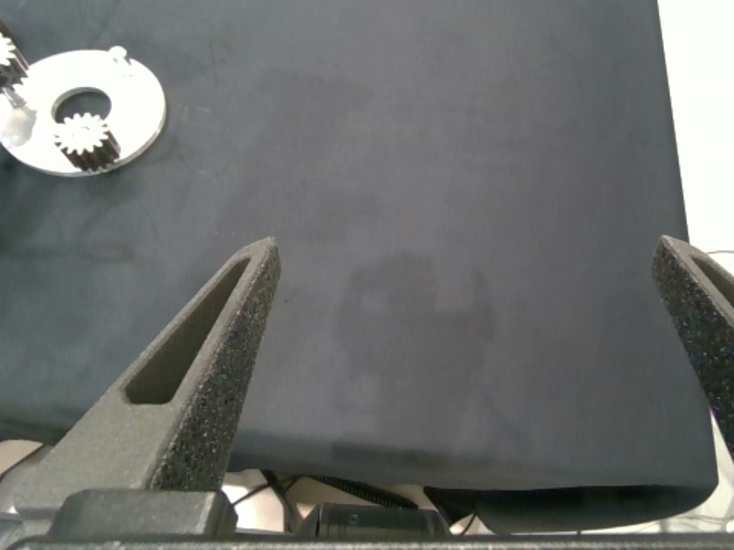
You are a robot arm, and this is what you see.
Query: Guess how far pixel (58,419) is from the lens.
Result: ~383 mm
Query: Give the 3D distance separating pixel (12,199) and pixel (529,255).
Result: ~441 mm
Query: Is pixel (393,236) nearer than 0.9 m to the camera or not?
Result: Yes
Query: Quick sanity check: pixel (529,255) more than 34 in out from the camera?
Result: No
